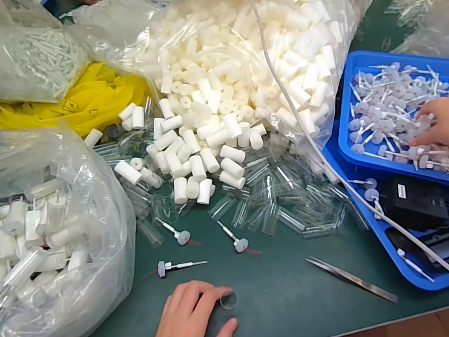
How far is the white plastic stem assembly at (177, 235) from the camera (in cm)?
40.8
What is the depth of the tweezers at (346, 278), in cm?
38.2
